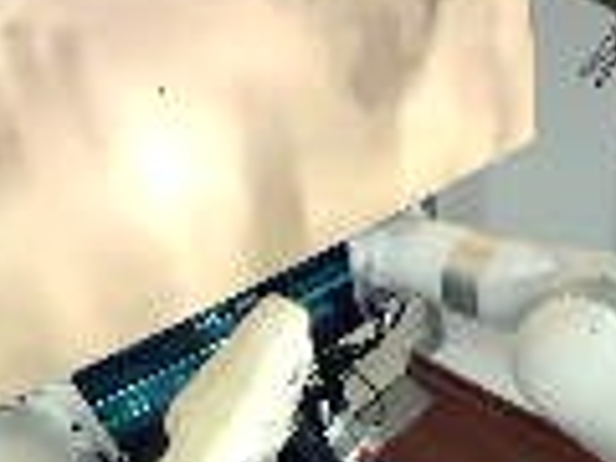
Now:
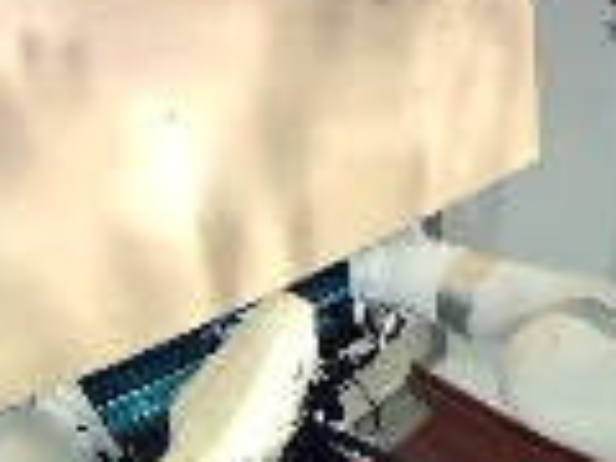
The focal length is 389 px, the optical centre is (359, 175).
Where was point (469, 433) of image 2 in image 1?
[472, 420]
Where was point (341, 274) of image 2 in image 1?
[341, 259]
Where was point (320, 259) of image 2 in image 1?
[320, 244]
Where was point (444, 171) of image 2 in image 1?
[441, 159]
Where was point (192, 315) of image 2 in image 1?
[188, 306]
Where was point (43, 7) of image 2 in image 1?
[31, 0]
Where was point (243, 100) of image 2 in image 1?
[236, 87]
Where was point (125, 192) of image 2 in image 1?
[117, 184]
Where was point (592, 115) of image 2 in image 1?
[589, 101]
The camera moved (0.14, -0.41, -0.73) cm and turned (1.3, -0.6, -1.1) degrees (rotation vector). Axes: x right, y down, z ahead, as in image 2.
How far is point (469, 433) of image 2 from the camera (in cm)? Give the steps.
Match in image 1: (472, 420)
Lens distortion: too large to triangulate
Estimated depth ≈ 142.7 cm
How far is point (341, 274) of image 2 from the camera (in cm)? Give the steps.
Match in image 1: (341, 259)
Lens distortion: small
Corrected for the turn = (341, 259) rotated by (-1.3, 0.6, 1.1) degrees = (343, 268)
Parallax in y = 268 − 274 = -6 px, too small to triangulate
Estimated depth ≈ 47.2 cm
